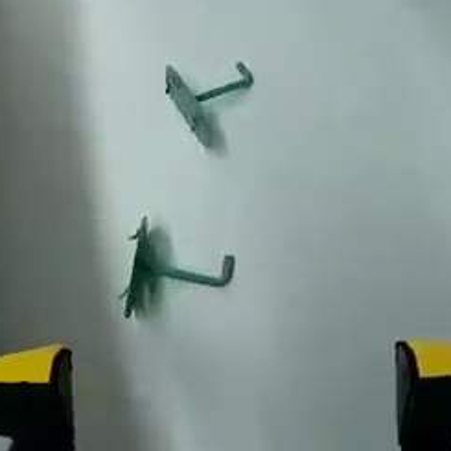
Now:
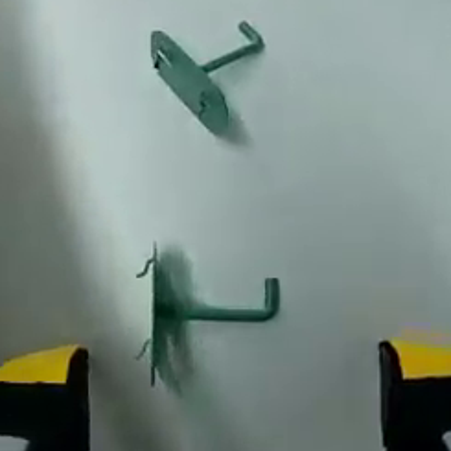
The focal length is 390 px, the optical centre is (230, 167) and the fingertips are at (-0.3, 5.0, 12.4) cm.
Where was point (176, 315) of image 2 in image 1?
[153, 271]
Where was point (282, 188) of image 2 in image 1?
[250, 191]
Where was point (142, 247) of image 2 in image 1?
[136, 219]
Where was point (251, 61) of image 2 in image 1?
[241, 93]
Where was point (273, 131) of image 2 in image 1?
[249, 148]
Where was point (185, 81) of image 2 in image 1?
[185, 106]
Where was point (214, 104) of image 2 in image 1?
[205, 124]
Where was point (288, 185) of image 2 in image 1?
[255, 189]
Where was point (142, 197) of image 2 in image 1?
[144, 186]
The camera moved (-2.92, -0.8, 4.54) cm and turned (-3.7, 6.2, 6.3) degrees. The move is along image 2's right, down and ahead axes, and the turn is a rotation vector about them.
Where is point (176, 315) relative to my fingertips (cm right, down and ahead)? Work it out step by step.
In image 1: (153, 271)
Lens distortion: large, but it has little effect on this depth
Without the rotation = (153, 271) rotated by (3.7, -6.2, -6.3) degrees = (120, 257)
Parallax in y = 257 - 315 = -58 px
Pixels from centre = 257 - 167 = 90 px
Depth = (focal length · move down - pixels from centre · move ahead) / parallax = (390 · (-0.8) - 90 · 4.54) / (-58) = (-312 - 408.6) / (-58) = -720.6 / (-58) = 12.4 cm
Right of the camera ≈ -1.8 cm
Down from the camera ≈ 5.0 cm
Offset = (right, down, depth) - fingertips = (-1.8, 5.0, 12.4) - (-0.3, 5.0, 12.4) = (-1.5, 0.0, 0.0) cm
Between the fingers? yes
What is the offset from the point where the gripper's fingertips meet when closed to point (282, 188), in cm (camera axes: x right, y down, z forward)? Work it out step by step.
In image 1: (250, 191)
Lens distortion: small
Without the rotation = (250, 191) rotated by (3.7, -6.2, -6.3) degrees = (209, 166)
Parallax in x = 209 - 282 = -73 px
Pixels from centre = 209 - 230 = -21 px
Depth = (focal length · move right - pixels from centre · move ahead) / parallax = (390 · (-2.92) - (-21) · 4.54) / (-73) = (-1138.8 - (-95.34)) / (-73) = -1043.46 / (-73) = 14.3 cm
Right of the camera = (x - centre x) · depth / focal length = (282 - 230) · 14.3 / 390 = 1.9 cm
Down from the camera = (y - centre y) · depth / focal length = (188 - 167) · 14.3 / 390 = 0.8 cm
Offset = (right, down, depth) - fingertips = (1.9, 0.8, 14.3) - (-0.3, 5.0, 12.4) = (2.2, -4.2, 1.9) cm
Between the fingers? no
